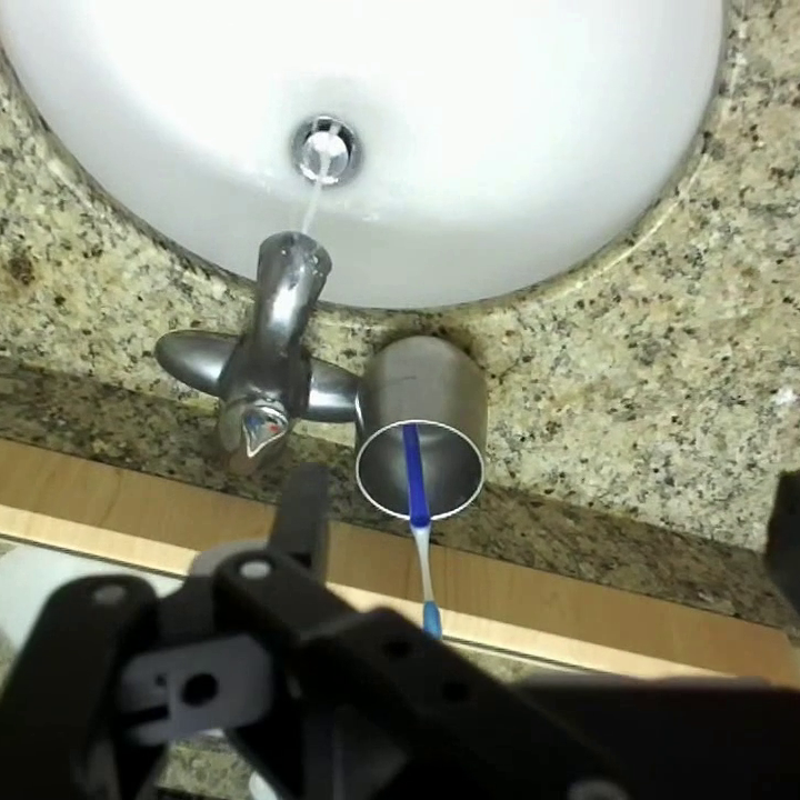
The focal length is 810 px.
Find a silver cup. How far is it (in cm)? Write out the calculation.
Pixel: (423, 385)
Edge pixels: (356, 427), (485, 429)
Size in the image = √((485 - 356)² + (429 - 427)²) = 129 px
Physical size ≈ 8.1 cm
Depth = focal length × physical size / size in the image = 810 × 8.1 / 129 = 50.9 cm
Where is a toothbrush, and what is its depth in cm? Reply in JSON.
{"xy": [419, 515], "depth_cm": 50.8}
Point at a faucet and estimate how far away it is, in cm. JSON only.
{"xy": [276, 387], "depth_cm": 53.6}
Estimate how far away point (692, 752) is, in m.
0.09
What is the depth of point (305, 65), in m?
0.49
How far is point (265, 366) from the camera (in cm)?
53.1
